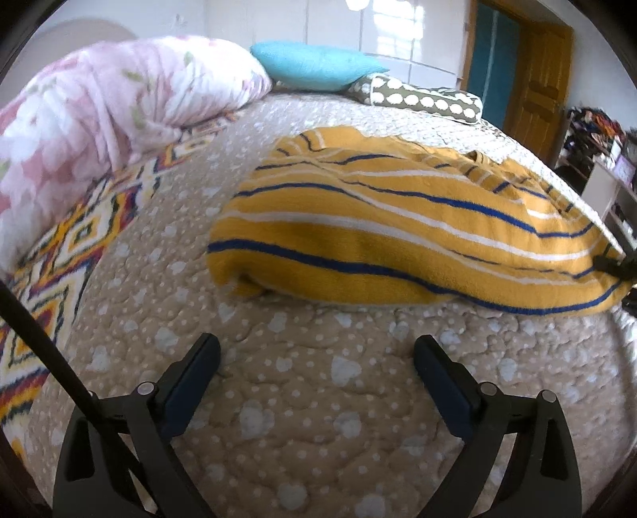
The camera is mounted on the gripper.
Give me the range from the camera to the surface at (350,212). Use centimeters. 11.3
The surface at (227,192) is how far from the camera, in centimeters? 20.9
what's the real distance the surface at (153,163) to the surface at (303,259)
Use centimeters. 34.0
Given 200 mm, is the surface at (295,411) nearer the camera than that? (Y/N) Y
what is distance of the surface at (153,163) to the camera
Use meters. 0.291
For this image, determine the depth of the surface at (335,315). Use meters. 0.128
